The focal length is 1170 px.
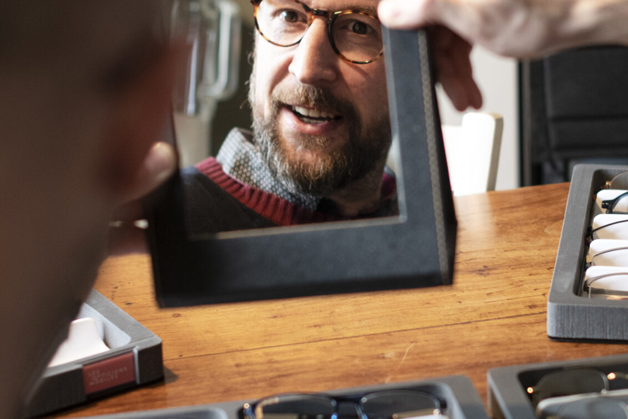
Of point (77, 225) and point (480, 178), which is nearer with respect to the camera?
point (77, 225)

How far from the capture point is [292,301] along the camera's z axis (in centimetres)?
161

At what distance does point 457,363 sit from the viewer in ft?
4.61

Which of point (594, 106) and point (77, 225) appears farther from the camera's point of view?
point (594, 106)

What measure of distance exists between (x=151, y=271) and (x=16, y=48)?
74 centimetres

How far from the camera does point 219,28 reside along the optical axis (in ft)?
4.20

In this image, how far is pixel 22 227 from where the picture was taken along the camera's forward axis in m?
0.66

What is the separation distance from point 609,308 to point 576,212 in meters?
0.27

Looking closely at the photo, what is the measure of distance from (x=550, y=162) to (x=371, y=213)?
5.35 feet

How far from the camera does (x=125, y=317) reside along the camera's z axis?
1.48 meters

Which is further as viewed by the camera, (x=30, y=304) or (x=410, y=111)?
(x=410, y=111)

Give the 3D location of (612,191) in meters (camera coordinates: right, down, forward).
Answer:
(0.45, -0.03, 1.73)

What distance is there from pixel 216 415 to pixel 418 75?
416mm

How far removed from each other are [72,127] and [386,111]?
64 centimetres

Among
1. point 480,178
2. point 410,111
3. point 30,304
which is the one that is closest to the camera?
point 30,304

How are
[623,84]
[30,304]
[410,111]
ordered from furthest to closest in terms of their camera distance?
[623,84] > [410,111] > [30,304]

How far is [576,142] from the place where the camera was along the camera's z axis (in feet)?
9.11

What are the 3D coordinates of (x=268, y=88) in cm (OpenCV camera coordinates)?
(-5, -14, 132)

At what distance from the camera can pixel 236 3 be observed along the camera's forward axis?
1275 millimetres

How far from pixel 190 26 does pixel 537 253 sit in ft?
2.26

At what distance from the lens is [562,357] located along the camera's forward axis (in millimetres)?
1402

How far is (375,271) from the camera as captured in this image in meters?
1.29

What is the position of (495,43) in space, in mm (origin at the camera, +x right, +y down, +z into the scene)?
(214, -196, 1373)
